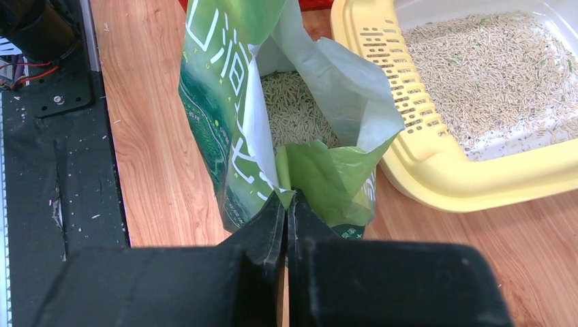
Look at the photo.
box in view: Yes.
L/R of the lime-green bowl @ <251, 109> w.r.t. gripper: Lime-green bowl not found.
